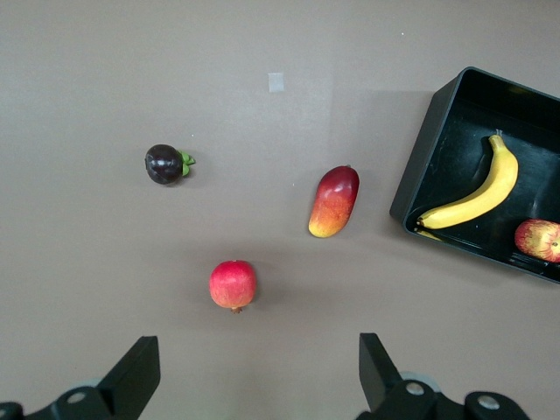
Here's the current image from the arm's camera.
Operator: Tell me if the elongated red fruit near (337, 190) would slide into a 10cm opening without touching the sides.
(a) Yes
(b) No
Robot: a
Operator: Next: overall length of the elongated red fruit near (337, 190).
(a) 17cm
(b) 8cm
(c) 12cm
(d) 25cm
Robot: c
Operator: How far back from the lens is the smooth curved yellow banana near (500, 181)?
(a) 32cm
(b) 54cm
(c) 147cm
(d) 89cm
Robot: b
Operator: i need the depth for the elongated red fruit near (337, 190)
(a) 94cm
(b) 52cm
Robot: b
